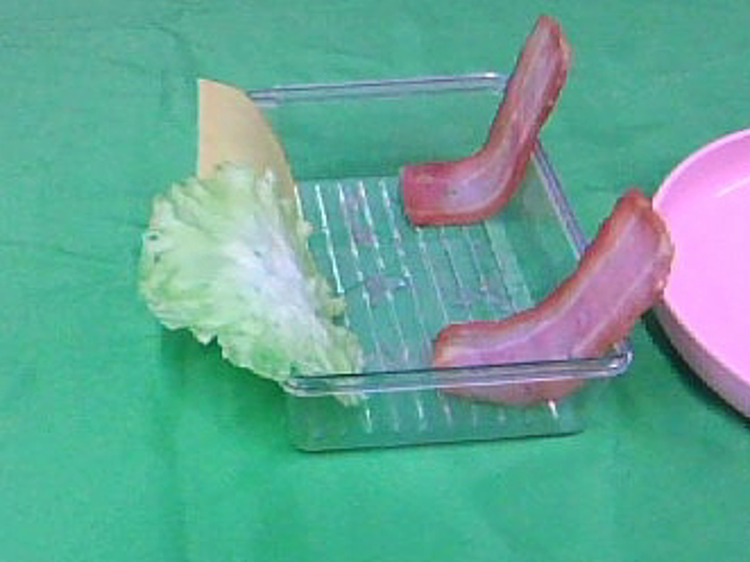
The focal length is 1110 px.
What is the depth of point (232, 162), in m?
0.476
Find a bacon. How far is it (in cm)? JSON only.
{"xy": [445, 193], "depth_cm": 54.8}
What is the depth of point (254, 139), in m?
0.500
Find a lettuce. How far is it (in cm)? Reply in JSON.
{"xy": [227, 268], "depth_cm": 43.8}
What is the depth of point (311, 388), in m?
0.412
